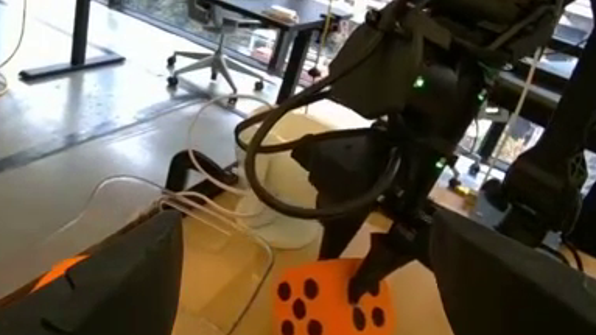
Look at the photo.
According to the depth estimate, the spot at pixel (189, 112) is 2.8 m from the camera.
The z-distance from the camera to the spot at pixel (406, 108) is 0.4 m.
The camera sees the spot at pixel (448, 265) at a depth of 0.1 m.
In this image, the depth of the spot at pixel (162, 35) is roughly 3.7 m.
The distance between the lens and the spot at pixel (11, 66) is 2.6 m.
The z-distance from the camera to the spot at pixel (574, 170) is 0.6 m.
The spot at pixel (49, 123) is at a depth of 2.3 m.
